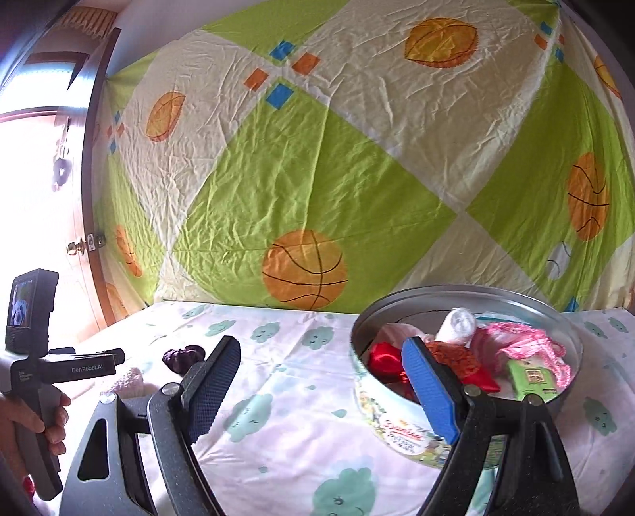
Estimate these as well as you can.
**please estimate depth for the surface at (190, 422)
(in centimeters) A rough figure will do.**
Approx. 6 cm

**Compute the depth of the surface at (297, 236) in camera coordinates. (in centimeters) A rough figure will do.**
Approx. 37 cm

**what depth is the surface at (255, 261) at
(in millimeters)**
Approx. 412 mm

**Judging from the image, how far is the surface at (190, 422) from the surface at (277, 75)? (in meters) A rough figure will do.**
Approx. 0.44 m

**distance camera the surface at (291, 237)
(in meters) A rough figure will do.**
Approx. 0.38 m

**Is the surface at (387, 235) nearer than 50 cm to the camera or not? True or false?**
True

